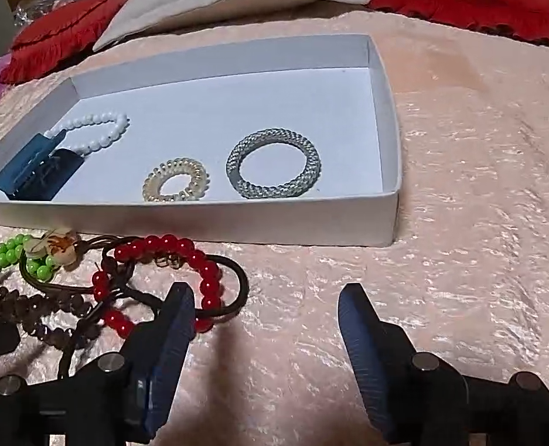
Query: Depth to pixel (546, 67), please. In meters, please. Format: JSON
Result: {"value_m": 0.275}
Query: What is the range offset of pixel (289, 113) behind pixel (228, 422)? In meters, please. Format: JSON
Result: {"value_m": 0.140}
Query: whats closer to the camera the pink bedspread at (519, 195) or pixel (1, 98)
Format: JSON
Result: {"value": "pink bedspread at (519, 195)"}
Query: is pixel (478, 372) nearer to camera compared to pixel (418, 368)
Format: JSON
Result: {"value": false}
